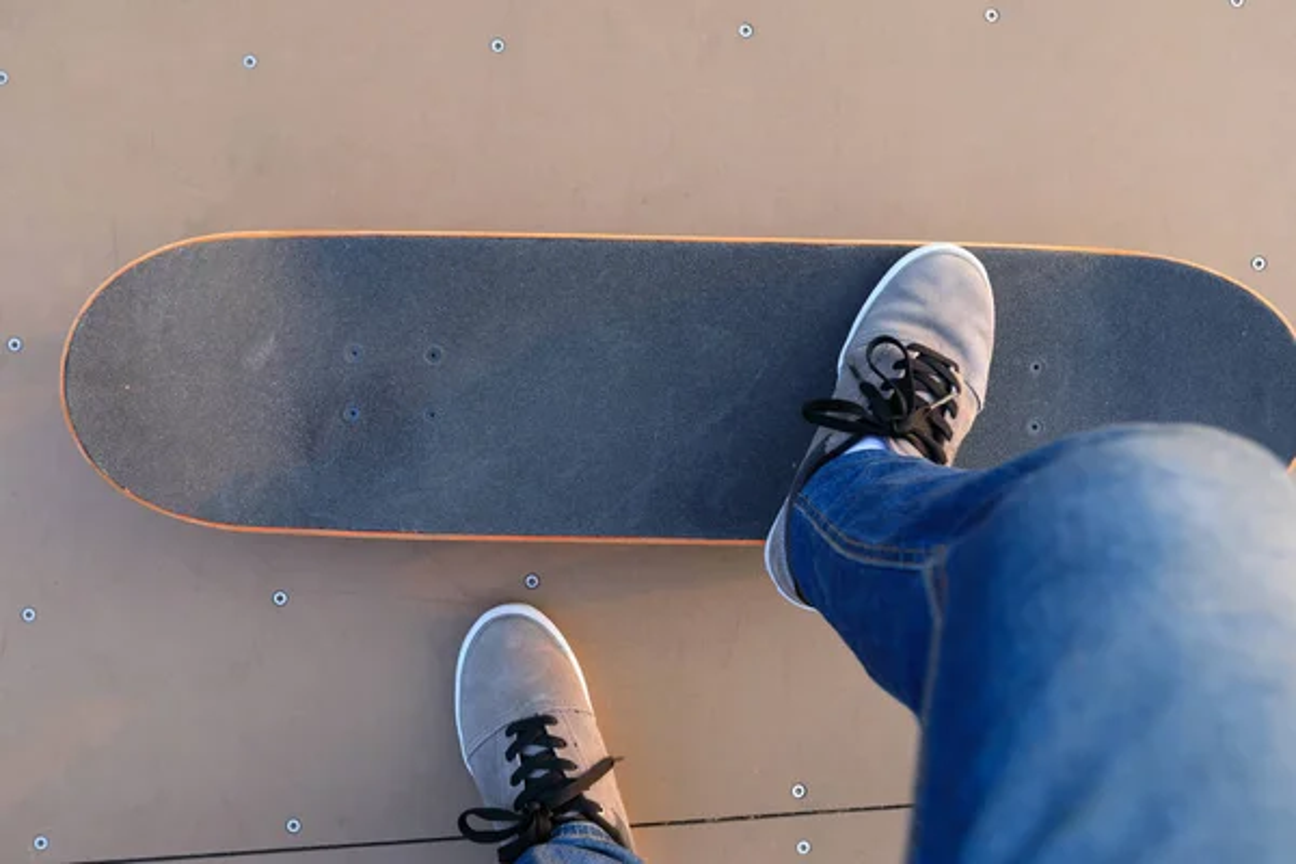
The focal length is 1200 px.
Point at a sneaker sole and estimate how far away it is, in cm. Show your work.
Position in the image: (843, 366)
Opposite edges: (770, 577), (929, 245)
Size in the image = sqrt((929 - 770)^2 + (577 - 245)^2) = 368 px
Real size ≈ 24.6 cm
Distance from the camera = focal length * real size / size in the image = 1200 * 24.6 / 368 = 80.2 cm
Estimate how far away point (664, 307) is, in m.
0.807
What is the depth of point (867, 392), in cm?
76.7
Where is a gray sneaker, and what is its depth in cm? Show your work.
Position in the image: (903, 374)
Opposite edges: (774, 582), (973, 258)
Size in the image = sqrt((973 - 774)^2 + (582 - 258)^2) = 380 px
Real size ≈ 24.9 cm
Distance from the camera = focal length * real size / size in the image = 1200 * 24.9 / 380 = 78.6 cm
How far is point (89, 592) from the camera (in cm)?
84.8
